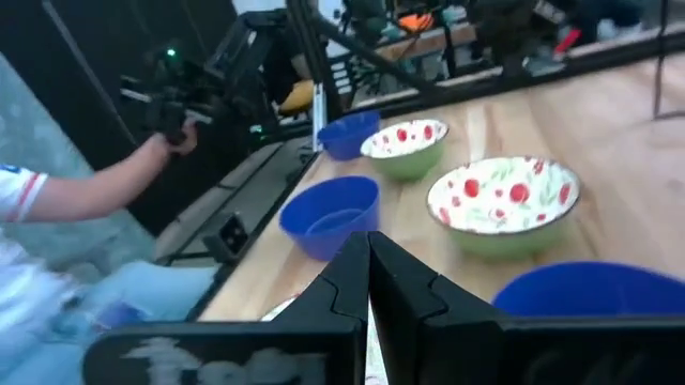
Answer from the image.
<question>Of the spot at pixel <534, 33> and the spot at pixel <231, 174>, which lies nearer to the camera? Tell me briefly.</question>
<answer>It looks like the spot at pixel <534, 33> is nearer.</answer>
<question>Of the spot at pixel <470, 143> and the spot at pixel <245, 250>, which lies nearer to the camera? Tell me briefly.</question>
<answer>It looks like the spot at pixel <245, 250> is nearer.</answer>
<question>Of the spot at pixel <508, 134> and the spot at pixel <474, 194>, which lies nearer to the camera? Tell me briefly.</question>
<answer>It looks like the spot at pixel <474, 194> is nearer.</answer>
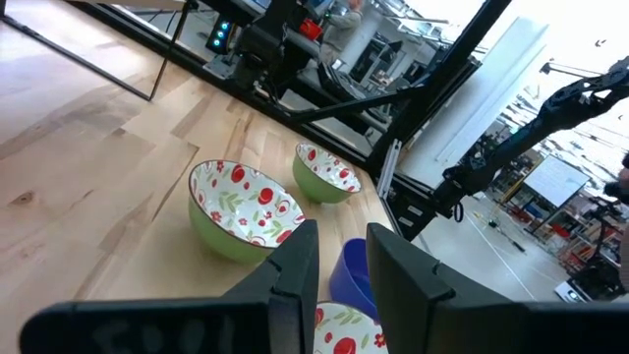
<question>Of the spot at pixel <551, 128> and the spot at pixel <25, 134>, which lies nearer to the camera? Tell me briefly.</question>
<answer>It looks like the spot at pixel <25, 134> is nearer.</answer>
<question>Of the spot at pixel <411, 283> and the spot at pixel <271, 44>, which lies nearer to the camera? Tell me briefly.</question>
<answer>It looks like the spot at pixel <411, 283> is nearer.</answer>
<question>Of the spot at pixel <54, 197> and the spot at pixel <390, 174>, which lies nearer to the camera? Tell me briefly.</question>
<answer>It looks like the spot at pixel <54, 197> is nearer.</answer>
